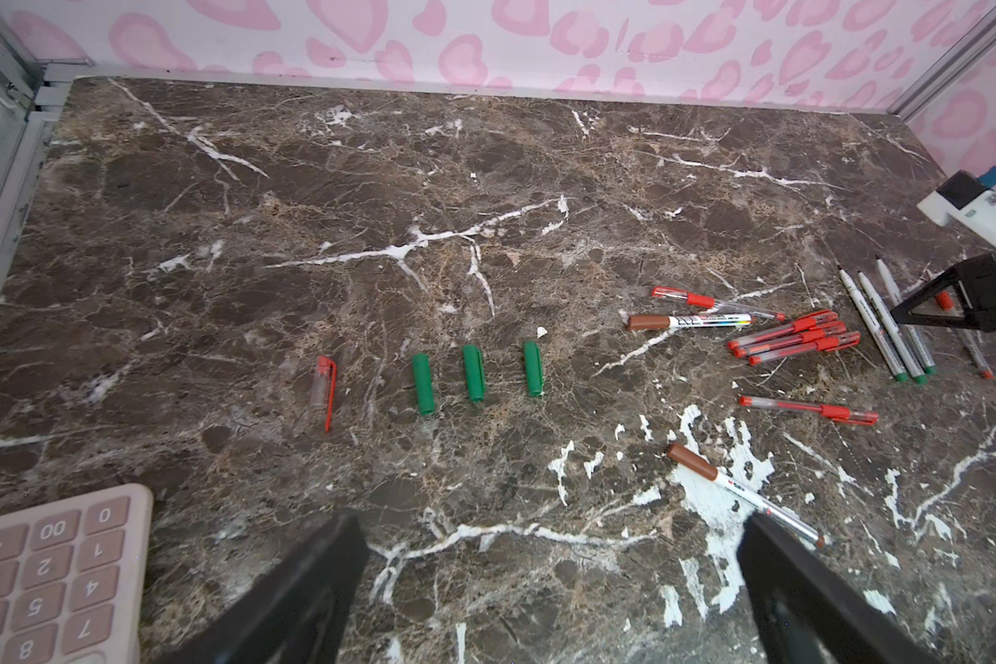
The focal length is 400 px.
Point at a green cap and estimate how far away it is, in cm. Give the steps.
Position in the image: (473, 358)
Edges: (471, 345), (478, 401)
Apparent span = √((478 − 471)² + (401 − 345)²) = 56 px
Physical span ≈ 4.2 cm
Depth = focal length × physical span / apparent span = 400 × 4.2 / 56 = 30.0 cm
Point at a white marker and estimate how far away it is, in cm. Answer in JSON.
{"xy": [849, 284], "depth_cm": 46.6}
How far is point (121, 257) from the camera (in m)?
0.30
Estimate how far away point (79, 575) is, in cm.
20.8
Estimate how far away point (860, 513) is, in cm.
35.1
